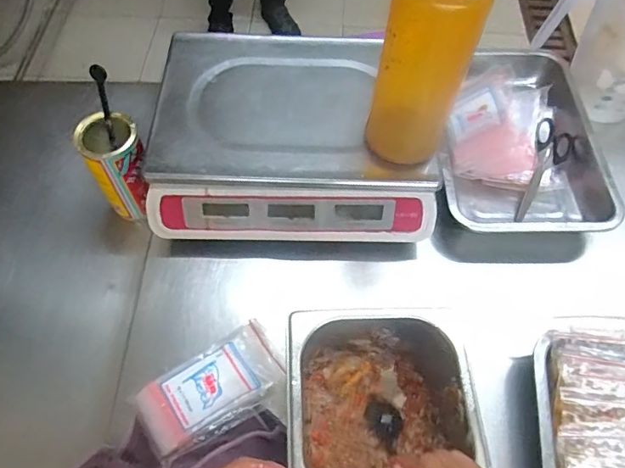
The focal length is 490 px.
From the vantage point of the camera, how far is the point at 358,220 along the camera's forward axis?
554mm

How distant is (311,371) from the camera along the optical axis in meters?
0.480

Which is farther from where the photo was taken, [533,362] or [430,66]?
[533,362]

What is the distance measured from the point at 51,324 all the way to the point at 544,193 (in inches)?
25.31

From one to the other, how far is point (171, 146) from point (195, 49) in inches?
5.61

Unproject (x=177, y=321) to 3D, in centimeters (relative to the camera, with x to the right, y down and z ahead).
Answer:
(-15.0, 9.8, 53.9)

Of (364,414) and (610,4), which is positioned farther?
(610,4)

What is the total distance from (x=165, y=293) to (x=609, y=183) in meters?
0.542

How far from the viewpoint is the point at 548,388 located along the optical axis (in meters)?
0.482

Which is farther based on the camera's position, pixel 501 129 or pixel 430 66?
pixel 501 129

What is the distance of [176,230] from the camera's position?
0.560 m

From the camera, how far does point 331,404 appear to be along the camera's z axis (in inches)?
18.68

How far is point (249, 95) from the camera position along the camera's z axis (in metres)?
0.563

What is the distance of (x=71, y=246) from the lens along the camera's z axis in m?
0.646

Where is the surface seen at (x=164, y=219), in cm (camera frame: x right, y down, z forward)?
(-16.8, -1.7, 54.9)

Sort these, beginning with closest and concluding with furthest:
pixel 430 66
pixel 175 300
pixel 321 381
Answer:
pixel 430 66, pixel 321 381, pixel 175 300

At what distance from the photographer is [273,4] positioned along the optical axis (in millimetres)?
1977

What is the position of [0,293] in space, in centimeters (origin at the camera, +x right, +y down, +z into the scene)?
(-39.6, 7.6, 61.3)

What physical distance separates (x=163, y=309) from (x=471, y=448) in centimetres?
34.3

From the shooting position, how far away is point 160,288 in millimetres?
557

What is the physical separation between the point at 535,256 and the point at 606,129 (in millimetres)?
232

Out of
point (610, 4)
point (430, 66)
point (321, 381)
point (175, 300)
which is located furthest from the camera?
point (610, 4)

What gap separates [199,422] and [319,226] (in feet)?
0.784
